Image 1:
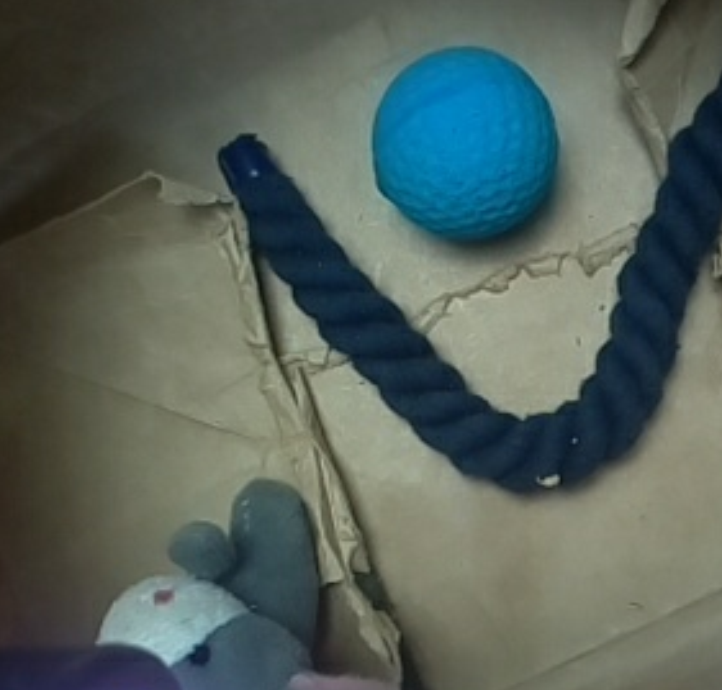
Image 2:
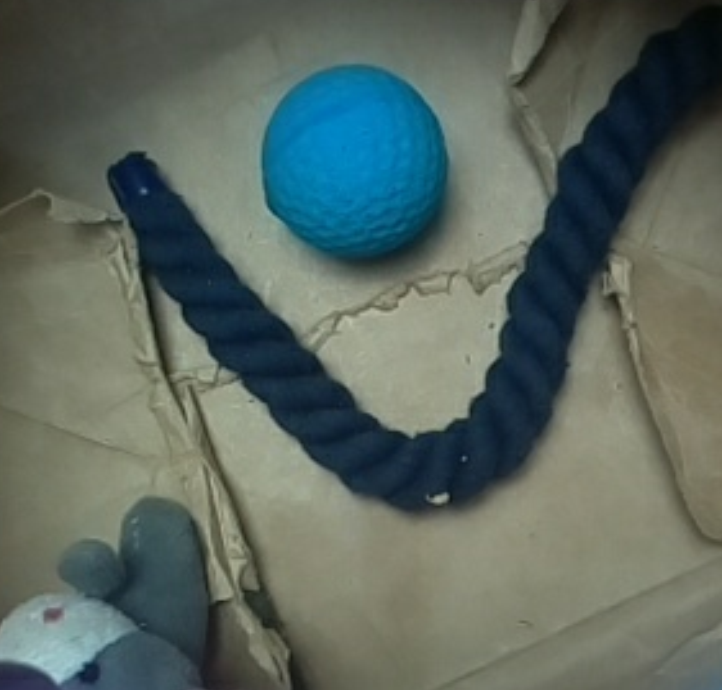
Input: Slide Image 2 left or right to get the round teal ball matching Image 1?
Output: right
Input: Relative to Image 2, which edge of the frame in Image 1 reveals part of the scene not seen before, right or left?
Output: left
